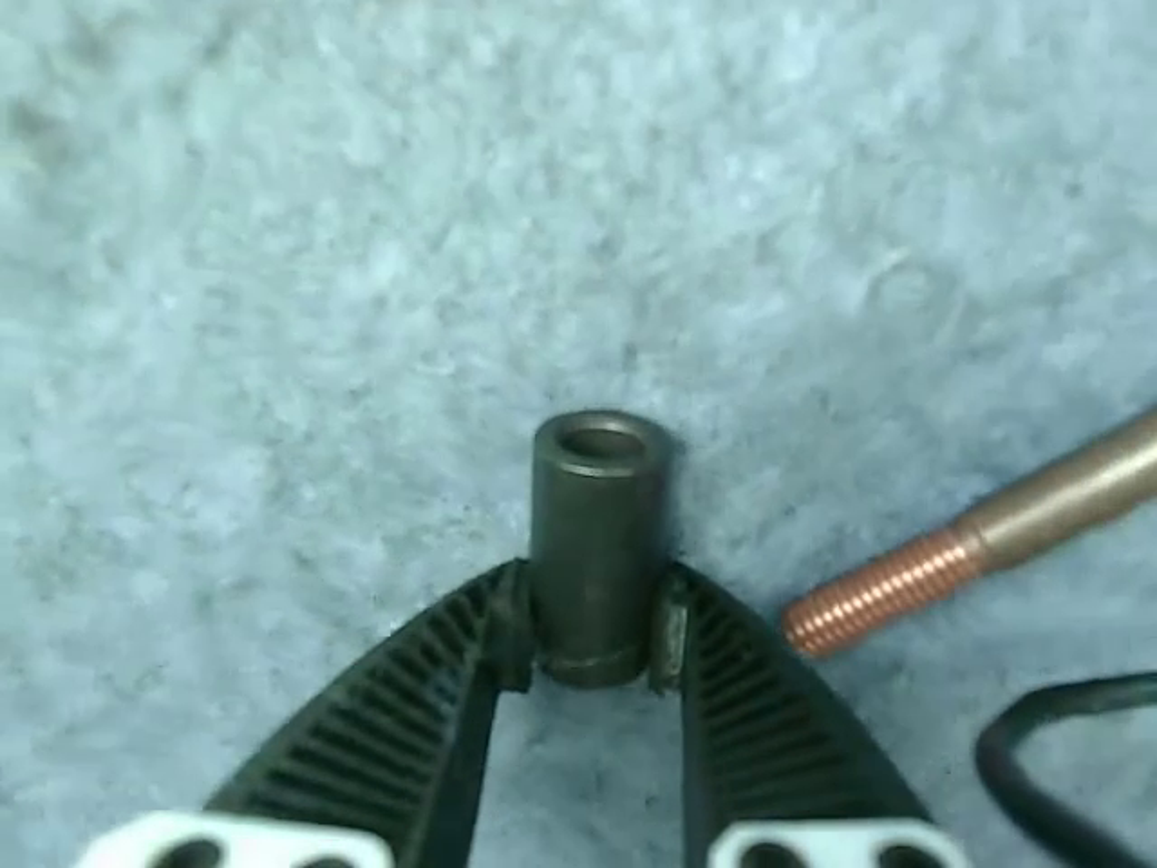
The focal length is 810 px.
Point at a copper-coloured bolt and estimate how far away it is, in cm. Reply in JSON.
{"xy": [969, 547], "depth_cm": 10.6}
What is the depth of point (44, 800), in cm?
14.4
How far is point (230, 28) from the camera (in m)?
0.09
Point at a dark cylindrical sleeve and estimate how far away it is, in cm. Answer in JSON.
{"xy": [599, 536], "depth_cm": 9.8}
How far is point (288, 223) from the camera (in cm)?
10.1
